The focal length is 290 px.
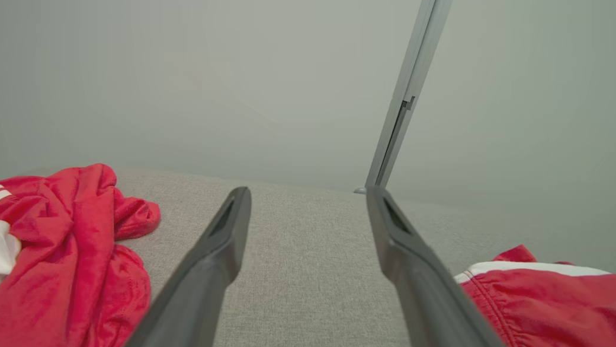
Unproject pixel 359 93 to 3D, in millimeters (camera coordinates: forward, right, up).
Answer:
(676, 121, 187)

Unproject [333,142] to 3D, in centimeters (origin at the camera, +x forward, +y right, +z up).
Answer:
(72.1, 6.4, 7.6)

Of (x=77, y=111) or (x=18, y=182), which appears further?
(x=77, y=111)

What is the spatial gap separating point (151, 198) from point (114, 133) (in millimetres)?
400

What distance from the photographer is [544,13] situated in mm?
638

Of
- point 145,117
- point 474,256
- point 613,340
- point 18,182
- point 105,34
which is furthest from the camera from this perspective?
point 145,117

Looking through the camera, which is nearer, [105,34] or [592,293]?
[592,293]

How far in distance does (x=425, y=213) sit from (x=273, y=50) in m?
0.444

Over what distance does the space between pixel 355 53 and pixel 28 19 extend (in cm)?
64.6

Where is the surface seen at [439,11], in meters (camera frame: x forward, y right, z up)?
(0.627, 0.290, 0.358)

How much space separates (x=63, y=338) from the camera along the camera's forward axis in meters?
0.161

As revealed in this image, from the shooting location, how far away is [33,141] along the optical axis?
0.633m

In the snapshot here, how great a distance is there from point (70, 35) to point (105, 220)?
1.718 ft

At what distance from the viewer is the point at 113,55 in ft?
1.905

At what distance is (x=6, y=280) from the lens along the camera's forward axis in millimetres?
175

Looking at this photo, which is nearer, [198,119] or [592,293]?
[592,293]

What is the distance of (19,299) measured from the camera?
168mm

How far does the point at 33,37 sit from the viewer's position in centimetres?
54.8

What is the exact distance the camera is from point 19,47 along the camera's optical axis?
1.810ft

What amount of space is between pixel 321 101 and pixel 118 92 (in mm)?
434

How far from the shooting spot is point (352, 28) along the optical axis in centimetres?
61.5

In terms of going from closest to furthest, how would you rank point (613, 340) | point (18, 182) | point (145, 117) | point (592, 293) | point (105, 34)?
point (613, 340)
point (592, 293)
point (18, 182)
point (105, 34)
point (145, 117)

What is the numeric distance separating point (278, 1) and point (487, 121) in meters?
0.593
